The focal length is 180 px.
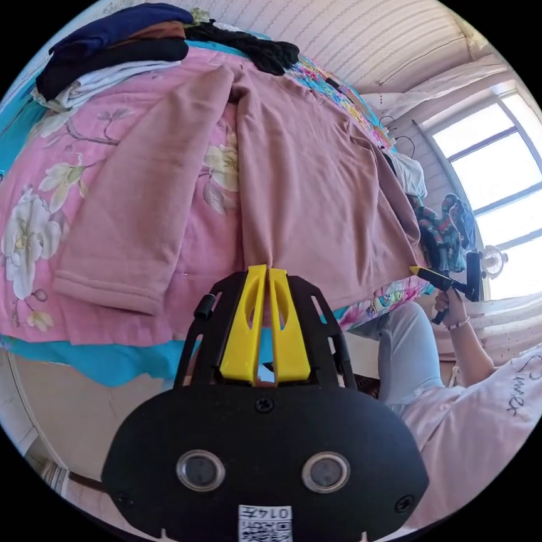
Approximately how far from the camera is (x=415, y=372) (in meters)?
0.33

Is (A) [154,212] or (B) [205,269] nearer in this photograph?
(A) [154,212]

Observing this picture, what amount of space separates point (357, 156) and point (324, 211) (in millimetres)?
296

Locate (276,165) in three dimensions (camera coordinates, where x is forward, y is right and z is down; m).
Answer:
(0.237, 0.007, -0.157)

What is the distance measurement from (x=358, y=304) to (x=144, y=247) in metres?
0.34

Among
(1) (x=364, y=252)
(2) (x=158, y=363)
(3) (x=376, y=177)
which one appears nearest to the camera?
(2) (x=158, y=363)

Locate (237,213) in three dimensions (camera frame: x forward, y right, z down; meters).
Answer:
(0.202, -0.040, -0.068)

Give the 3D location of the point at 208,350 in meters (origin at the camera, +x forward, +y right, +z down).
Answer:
(0.067, -0.026, 0.033)

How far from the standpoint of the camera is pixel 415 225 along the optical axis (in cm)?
41.6

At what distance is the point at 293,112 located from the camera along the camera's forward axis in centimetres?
31.5

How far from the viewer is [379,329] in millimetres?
522

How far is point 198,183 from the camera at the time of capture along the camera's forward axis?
0.590 ft

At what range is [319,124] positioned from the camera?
1.175ft

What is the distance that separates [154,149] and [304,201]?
8.52 inches

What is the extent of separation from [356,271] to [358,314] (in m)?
0.11

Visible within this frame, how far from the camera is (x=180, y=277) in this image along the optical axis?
160mm

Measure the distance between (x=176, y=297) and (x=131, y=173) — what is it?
141 millimetres

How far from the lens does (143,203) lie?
0.442 ft

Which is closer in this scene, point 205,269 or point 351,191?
point 205,269

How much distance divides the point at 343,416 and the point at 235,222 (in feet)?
0.65

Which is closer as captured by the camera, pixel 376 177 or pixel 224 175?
pixel 224 175

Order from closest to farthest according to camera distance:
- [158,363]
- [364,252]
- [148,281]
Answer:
[148,281] < [158,363] < [364,252]

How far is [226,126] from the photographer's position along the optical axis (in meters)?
0.21
